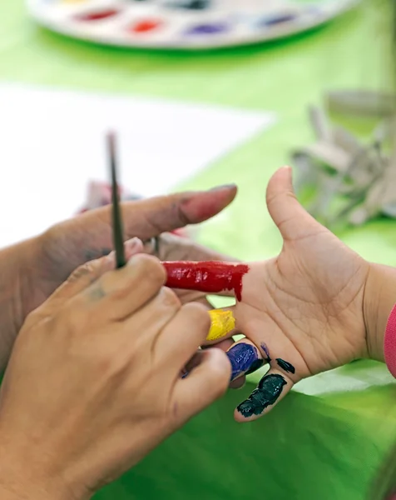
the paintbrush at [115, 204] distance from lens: 55 cm
